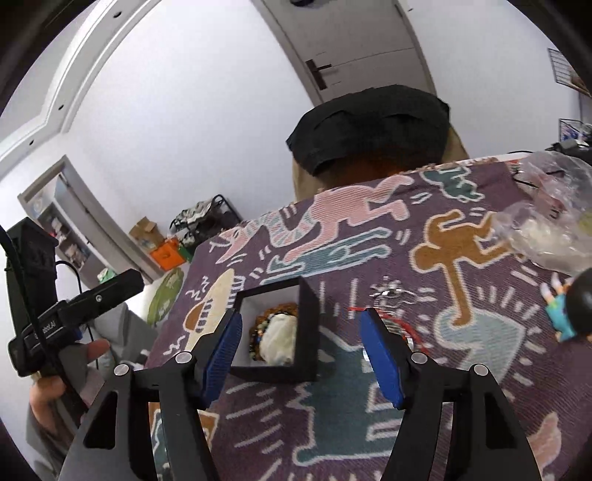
Need the farther of the spot at pixel (276, 241) and the spot at pixel (319, 379) from the camera. Format: JSON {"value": "spot at pixel (276, 241)"}
the spot at pixel (385, 164) vs the spot at pixel (295, 65), which is further away
Format: JSON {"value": "spot at pixel (295, 65)"}
What's nearer the camera in this picture, the spot at pixel (405, 289) or the spot at pixel (330, 383)? Format: JSON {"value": "spot at pixel (330, 383)"}
Compute the depth of the spot at pixel (116, 205) in camera coordinates. [cm] Format: JSON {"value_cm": 201.8}
Distance between the spot at pixel (116, 205) and the spot at pixel (385, 164) please
[cm] Format: JSON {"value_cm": 282.5}
